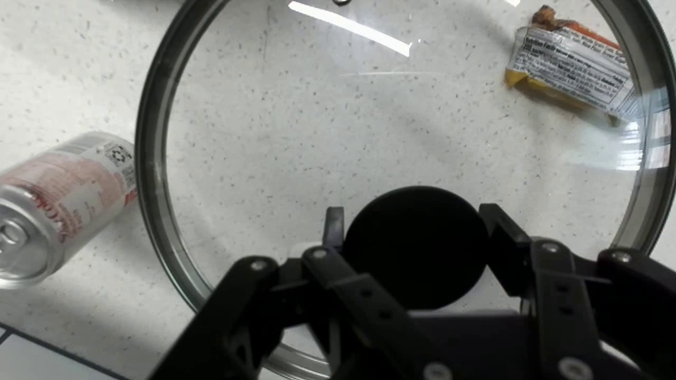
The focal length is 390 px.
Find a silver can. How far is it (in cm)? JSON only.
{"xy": [73, 196], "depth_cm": 20.4}
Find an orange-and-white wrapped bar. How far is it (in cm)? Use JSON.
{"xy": [575, 66], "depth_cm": 23.5}
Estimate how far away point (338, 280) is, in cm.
10.2
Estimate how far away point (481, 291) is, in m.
0.335
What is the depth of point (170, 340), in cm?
34.9
